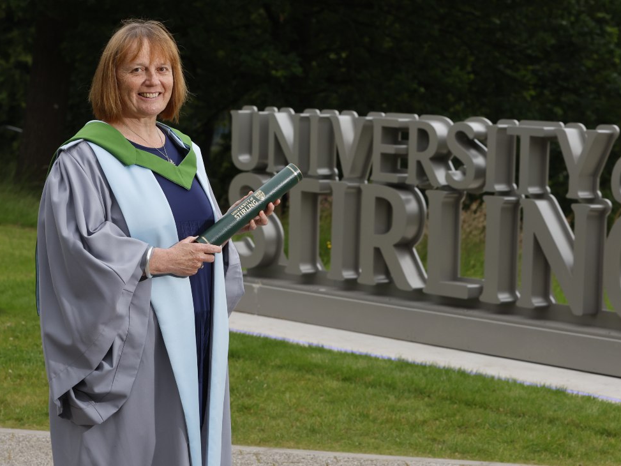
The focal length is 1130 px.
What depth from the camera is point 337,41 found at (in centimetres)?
2151

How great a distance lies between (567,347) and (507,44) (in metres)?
14.0

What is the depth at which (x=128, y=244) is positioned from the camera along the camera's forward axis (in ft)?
10.8

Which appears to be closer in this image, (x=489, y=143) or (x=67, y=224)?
(x=67, y=224)

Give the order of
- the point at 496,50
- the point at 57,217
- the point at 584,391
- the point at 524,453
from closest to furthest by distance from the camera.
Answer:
the point at 57,217 → the point at 524,453 → the point at 584,391 → the point at 496,50

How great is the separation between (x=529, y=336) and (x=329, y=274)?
2184 millimetres

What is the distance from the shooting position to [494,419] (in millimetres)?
6373

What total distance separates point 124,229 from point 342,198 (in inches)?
249

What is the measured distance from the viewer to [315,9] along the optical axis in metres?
21.3

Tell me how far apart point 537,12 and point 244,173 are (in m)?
11.4

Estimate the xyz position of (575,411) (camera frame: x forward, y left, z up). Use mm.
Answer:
(6492, -1535, -1034)

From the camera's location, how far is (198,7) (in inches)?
781

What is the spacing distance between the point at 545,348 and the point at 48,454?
3963mm

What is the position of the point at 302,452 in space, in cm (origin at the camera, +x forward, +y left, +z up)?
(564, 4, -110)

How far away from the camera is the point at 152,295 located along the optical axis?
134 inches

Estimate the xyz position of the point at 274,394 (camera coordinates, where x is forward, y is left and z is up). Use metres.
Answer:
(6.85, 0.22, -0.98)

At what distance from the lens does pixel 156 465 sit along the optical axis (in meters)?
3.49

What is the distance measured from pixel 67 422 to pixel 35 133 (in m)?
16.7

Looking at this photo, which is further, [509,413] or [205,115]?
[205,115]

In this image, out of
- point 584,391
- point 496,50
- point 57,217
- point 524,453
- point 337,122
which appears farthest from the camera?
point 496,50

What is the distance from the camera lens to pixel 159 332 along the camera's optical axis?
134 inches

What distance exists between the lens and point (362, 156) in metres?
9.60

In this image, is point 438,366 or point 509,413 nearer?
point 509,413
